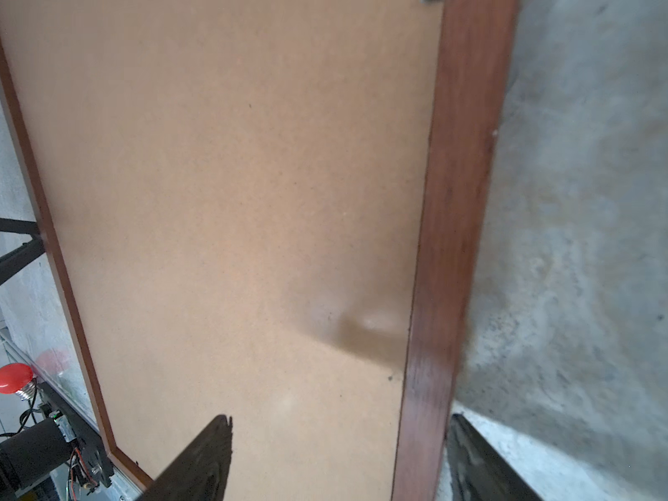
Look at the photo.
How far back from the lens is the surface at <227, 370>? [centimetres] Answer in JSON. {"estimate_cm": 16.2}
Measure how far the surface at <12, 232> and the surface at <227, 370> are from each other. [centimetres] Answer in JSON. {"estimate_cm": 24.8}
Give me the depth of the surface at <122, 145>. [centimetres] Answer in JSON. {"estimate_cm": 16.4}
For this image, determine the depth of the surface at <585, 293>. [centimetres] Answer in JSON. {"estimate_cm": 7.5}
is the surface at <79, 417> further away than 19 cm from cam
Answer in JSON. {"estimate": true}
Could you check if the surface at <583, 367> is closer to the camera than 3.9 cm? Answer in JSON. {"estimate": false}
